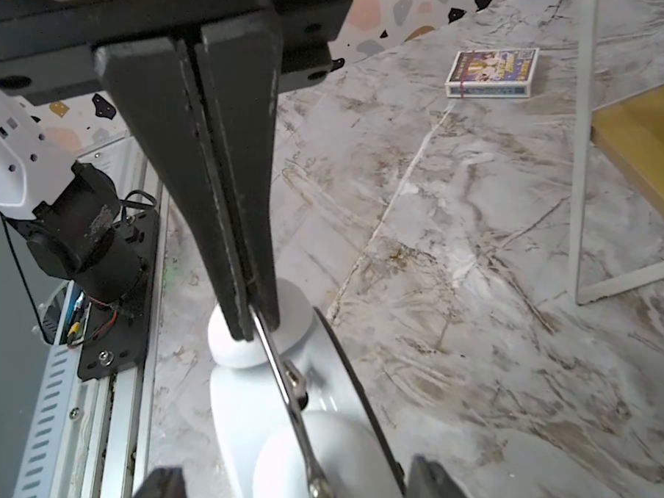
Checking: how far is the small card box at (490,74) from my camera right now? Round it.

54 cm

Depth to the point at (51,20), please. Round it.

10 cm

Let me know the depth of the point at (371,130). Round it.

58 cm

